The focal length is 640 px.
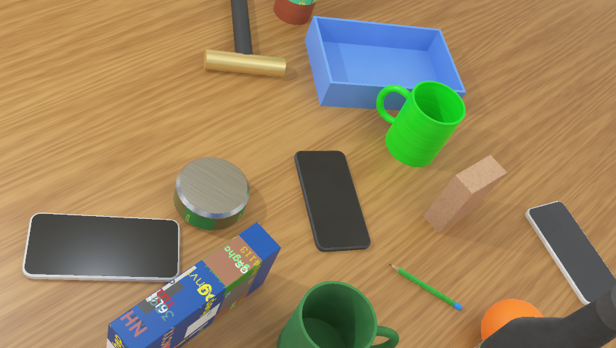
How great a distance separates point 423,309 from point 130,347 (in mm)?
353

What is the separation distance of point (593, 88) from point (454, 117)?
1.293ft

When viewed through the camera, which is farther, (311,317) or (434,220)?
(434,220)

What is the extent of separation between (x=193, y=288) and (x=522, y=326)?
0.957 feet

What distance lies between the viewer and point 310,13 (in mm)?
981

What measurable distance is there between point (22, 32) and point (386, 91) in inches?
18.84

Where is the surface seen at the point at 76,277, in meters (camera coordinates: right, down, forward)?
(-0.236, 0.105, 0.651)

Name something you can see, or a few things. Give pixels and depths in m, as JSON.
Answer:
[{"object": "tray", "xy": [375, 61], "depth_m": 0.982}, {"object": "box", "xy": [464, 193], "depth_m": 0.762}]

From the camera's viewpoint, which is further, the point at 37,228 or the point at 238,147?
the point at 238,147

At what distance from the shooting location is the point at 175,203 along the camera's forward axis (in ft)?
2.39

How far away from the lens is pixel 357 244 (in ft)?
2.52

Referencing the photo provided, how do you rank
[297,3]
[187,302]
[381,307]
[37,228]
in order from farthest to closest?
[297,3] → [381,307] → [37,228] → [187,302]

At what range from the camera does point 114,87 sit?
0.81 meters

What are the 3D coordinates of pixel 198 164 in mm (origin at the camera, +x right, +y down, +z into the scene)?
(-126, -11, 740)

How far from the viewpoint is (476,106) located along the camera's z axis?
0.99m

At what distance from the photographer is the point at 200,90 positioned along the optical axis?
85.2 centimetres

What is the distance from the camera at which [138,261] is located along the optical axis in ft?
2.23

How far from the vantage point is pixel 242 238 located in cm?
63.9
